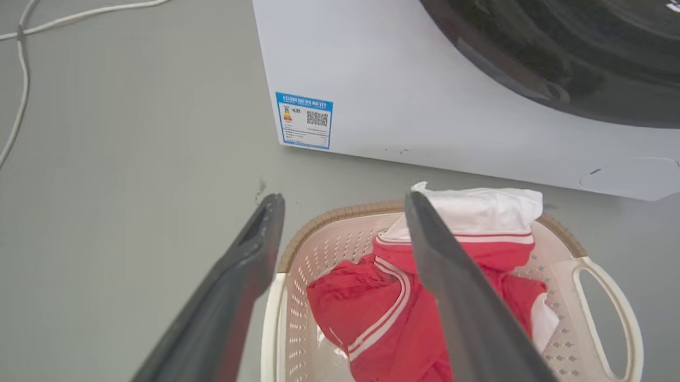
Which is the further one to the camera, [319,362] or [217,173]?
[217,173]

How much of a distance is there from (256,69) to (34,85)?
0.45m

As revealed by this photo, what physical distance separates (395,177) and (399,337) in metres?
0.25

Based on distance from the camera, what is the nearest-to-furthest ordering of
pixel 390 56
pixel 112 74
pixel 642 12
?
pixel 642 12 → pixel 390 56 → pixel 112 74

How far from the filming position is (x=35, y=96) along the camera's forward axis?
1.953 ft

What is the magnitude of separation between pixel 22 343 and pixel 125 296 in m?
0.15

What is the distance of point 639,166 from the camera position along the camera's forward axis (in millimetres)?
401

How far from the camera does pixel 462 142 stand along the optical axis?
427 mm

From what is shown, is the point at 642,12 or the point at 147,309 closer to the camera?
the point at 642,12

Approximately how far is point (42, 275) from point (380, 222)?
50.6 centimetres

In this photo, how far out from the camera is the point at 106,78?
61.2cm

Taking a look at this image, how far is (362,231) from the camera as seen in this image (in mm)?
363

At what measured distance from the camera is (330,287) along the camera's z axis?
401 millimetres

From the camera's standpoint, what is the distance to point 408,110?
1.265 feet

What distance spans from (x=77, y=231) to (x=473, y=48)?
0.60m

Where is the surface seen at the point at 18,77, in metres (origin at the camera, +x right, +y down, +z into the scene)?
(-0.664, -0.233, 0.617)

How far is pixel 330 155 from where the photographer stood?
0.53 m

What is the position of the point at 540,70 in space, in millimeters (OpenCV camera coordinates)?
(166, -101, 243)

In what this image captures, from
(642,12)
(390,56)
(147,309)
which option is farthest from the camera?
(147,309)

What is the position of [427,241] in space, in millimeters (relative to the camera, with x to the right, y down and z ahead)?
(23, 13, 81)

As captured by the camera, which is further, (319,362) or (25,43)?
(25,43)

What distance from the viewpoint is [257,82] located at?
60.6cm

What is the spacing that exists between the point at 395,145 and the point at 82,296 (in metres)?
0.50
